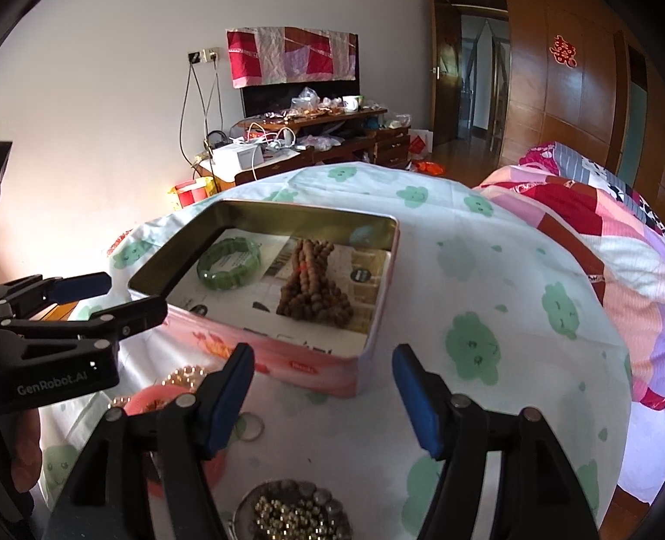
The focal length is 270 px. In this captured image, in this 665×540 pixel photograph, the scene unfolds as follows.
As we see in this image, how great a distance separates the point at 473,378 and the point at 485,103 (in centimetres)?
513.3

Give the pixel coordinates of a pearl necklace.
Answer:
(185, 375)

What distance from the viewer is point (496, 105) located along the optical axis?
123.52 inches

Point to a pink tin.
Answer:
(285, 358)

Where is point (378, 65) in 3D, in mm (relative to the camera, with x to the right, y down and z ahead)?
(397, -1688, 1682)

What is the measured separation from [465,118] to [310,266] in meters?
4.378

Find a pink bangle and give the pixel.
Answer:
(151,397)

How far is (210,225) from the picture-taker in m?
0.267

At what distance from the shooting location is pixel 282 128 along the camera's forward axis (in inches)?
43.52

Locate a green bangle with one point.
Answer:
(229, 262)

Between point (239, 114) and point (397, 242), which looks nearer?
point (397, 242)

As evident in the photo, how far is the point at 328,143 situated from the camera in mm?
1309

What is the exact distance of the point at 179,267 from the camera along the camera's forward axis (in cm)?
23.0

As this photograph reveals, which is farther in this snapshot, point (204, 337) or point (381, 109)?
point (381, 109)

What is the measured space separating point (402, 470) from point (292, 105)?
1.578 metres

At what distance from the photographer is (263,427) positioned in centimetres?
13.6

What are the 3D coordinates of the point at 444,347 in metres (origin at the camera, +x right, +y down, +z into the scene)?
(0.081, 0.055, 0.173)

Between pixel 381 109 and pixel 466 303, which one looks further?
pixel 381 109

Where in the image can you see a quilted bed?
(610,228)

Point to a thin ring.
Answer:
(250, 427)

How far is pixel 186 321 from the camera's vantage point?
153mm

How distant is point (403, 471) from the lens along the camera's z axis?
0.112 meters

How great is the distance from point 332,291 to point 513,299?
0.166m
